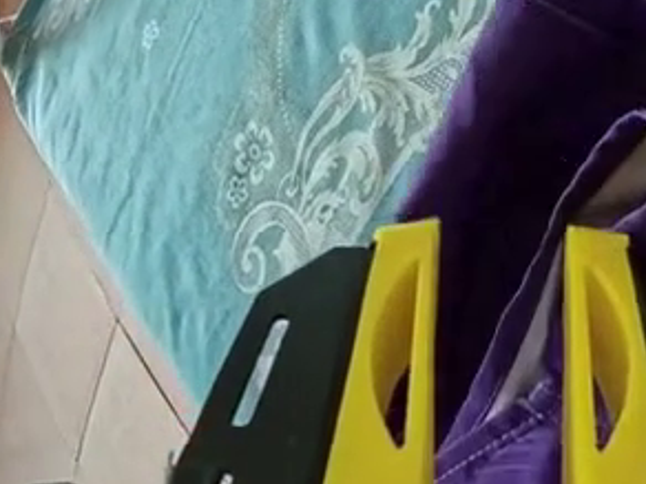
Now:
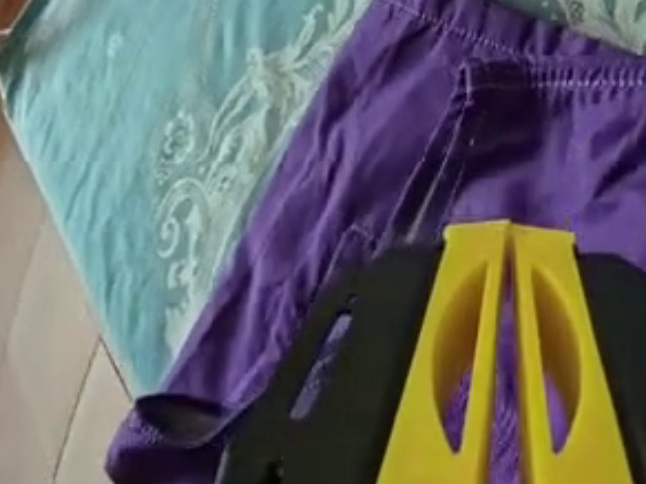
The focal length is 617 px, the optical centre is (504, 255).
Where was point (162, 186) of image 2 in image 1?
[237, 210]
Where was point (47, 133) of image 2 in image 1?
[73, 135]
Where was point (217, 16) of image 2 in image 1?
[291, 6]
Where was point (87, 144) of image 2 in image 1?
[127, 152]
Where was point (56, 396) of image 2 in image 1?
[76, 377]
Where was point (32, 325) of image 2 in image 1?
[44, 306]
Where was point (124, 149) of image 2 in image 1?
[179, 158]
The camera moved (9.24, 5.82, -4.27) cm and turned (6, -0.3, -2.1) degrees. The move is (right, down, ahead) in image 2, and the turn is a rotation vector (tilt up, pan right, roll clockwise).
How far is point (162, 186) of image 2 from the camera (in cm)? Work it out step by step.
In image 1: (237, 210)
Lens distortion: too large to triangulate
Estimated depth ≈ 46.8 cm
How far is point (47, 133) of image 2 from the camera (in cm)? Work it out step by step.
In image 1: (73, 135)
Lens distortion: too large to triangulate
Estimated depth ≈ 59.3 cm
